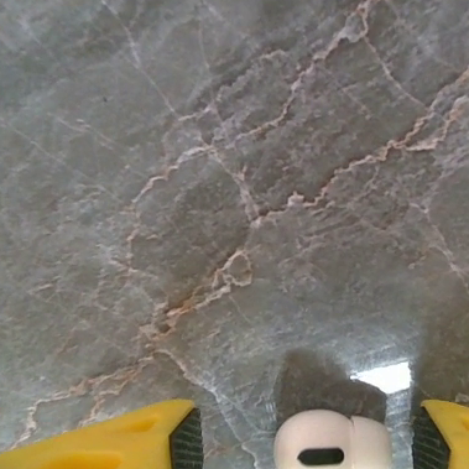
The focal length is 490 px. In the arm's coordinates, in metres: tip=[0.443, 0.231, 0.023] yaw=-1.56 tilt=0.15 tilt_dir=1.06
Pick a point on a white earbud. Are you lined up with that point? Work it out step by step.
White earbud: at (332, 452)
Spot straight below the gripper: (307, 421)
Gap right in the image ≈ 0.006 m
Gap up in the image ≈ 0.002 m
Image right, in the arm's axes = (cos(yaw), sin(yaw)) = (cos(-1.56), sin(-1.56)) = (0.011, -1.000)
Image up, in the arm's axes = (-sin(yaw), cos(yaw)) = (1.000, 0.011)
Move = gap right * image right + gap up * image up = 0.006 * (0.011, -1.000) + 0.002 * (1.000, 0.011) = (0.002, -0.006) m
Target = tip + move = (0.443, 0.231) + (0.002, -0.006) = (0.445, 0.225) m
Length of the move = sqrt(0.002^2 + (-0.006)^2) = 0.006 m
Lined up (within 0.02 m)? 0.006 < 0.02, so yes
